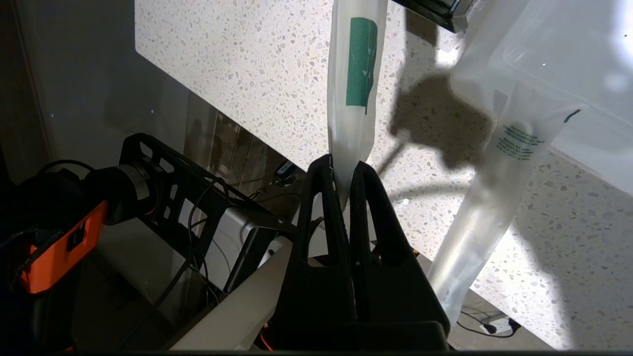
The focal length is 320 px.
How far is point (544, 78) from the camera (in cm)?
19.1
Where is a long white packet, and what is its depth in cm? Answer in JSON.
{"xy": [359, 15], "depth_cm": 11.9}
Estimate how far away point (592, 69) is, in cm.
18.0
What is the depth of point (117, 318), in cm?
141.3
